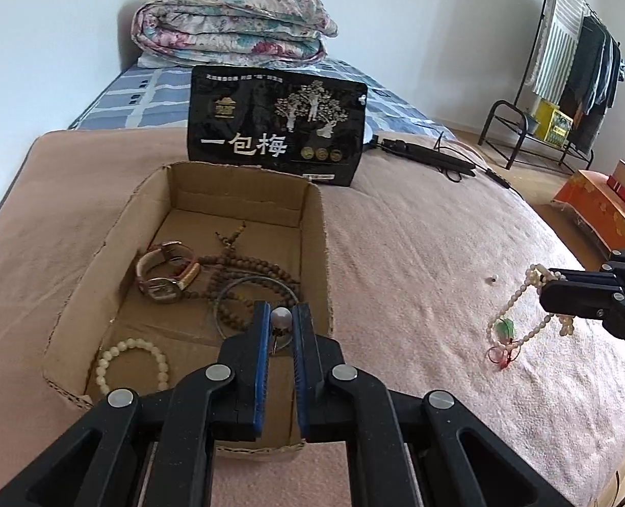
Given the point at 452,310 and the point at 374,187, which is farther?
the point at 374,187

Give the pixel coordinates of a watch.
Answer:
(165, 272)

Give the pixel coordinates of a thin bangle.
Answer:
[257, 303]

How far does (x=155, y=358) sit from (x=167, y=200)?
18.3cm

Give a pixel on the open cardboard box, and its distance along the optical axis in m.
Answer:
(318, 226), 0.280 m

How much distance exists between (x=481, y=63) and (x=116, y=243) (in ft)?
7.72

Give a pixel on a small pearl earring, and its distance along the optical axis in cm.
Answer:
(280, 318), 12.6 cm

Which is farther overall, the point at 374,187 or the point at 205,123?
the point at 374,187

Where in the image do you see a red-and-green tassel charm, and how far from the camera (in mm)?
(505, 329), 309 mm

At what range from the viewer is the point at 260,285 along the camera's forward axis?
27.7 cm

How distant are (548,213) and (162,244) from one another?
73.70 inches

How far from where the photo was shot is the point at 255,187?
32.5 centimetres

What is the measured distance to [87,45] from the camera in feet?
1.61

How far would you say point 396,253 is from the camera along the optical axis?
0.36 m

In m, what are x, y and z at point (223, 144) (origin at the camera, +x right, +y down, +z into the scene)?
(-0.110, -0.137, 0.367)

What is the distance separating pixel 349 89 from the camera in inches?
14.79

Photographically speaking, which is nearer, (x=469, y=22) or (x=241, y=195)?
(x=241, y=195)

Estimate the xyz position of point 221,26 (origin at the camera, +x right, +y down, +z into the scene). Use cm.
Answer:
(-29.1, -77.1, 83.2)

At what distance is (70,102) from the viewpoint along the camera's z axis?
470 mm

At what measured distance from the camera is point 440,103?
183.4 cm

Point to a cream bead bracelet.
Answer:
(132, 364)

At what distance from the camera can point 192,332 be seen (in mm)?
233

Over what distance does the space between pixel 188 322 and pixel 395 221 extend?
0.957ft
